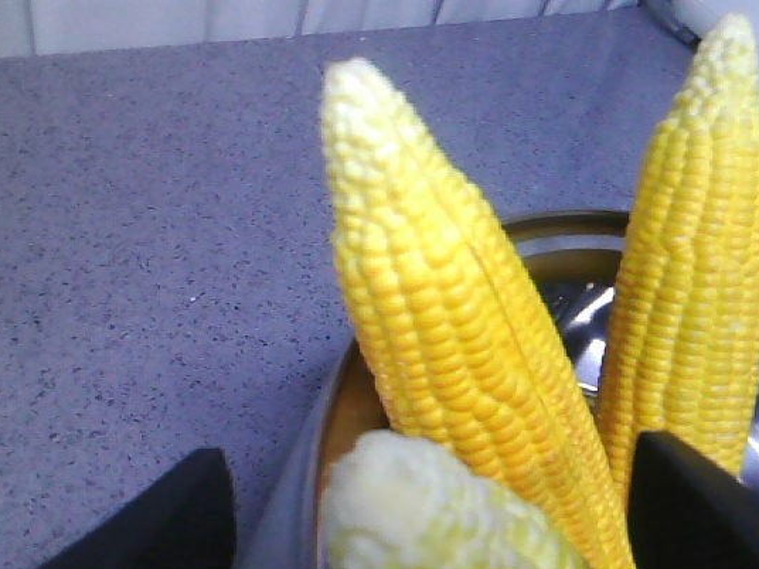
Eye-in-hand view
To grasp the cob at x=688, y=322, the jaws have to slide right.
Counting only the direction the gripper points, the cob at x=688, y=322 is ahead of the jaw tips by 4in.
